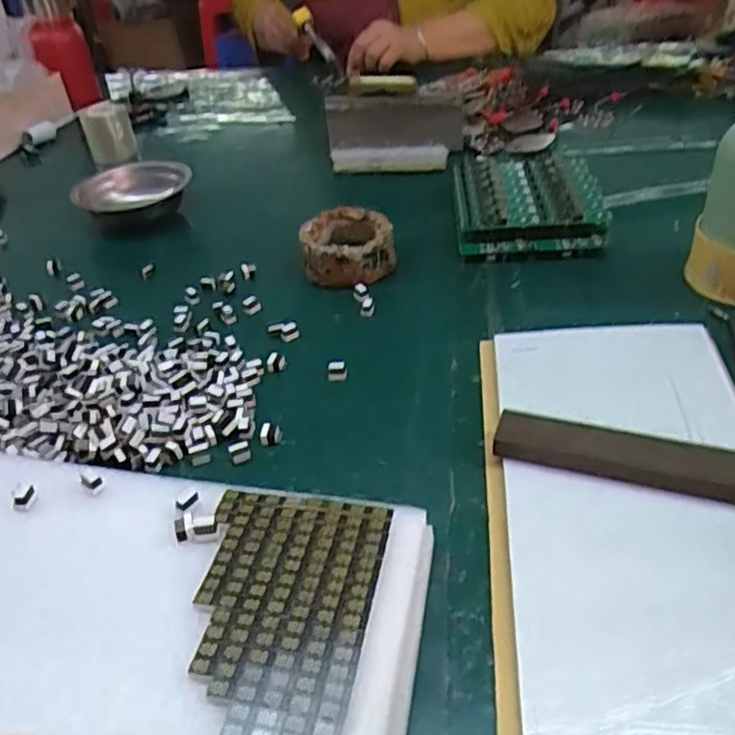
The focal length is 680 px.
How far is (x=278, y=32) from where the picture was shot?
4.649 feet

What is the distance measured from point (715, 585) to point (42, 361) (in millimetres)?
473

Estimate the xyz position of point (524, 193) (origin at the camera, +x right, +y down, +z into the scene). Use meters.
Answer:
(0.156, -0.172, 0.674)

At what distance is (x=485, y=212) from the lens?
24.37 inches

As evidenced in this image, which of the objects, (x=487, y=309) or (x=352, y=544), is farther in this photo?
(x=487, y=309)

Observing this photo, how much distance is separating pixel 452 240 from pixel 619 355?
0.225 meters

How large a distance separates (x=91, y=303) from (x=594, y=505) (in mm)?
457

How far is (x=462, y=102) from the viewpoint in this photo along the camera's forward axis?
82.0 centimetres

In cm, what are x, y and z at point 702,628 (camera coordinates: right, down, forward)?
(15.9, 12.4, 32.2)

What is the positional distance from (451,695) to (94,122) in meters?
0.865

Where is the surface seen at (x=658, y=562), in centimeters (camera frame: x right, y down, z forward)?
(15.0, 10.0, 35.0)

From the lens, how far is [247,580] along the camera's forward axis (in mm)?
338

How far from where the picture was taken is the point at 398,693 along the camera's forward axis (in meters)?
0.300

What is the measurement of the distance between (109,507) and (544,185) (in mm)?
498

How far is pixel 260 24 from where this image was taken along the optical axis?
4.564 ft

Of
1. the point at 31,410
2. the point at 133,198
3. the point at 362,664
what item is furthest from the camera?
the point at 133,198

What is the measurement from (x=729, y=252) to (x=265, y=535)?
41.2 cm

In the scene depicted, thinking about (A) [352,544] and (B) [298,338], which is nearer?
(A) [352,544]

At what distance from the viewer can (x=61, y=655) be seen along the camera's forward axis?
316mm

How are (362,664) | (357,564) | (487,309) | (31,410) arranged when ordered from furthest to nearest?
(487,309), (31,410), (357,564), (362,664)

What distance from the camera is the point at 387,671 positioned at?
0.303 metres

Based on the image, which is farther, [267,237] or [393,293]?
[267,237]

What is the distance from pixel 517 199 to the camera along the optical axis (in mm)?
662
